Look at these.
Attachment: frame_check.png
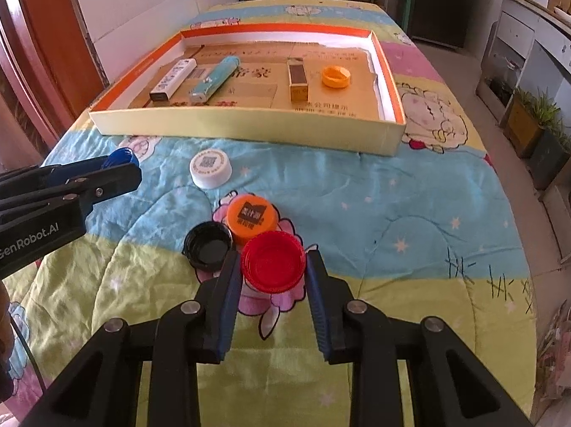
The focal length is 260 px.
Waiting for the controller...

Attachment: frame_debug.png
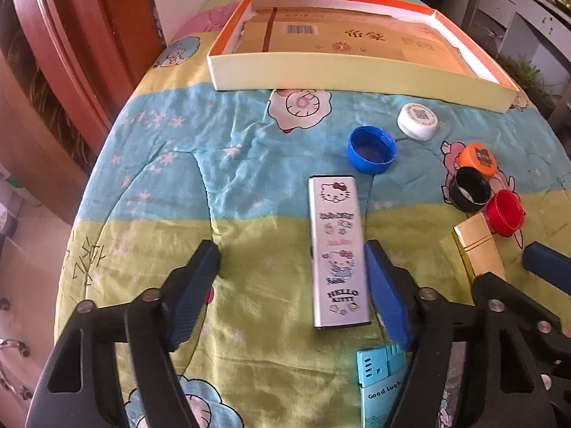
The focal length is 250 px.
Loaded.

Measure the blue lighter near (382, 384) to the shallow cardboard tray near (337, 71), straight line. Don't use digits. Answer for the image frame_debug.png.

Twenty centimetres

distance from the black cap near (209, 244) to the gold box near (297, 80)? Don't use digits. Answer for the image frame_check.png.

Seventeen centimetres

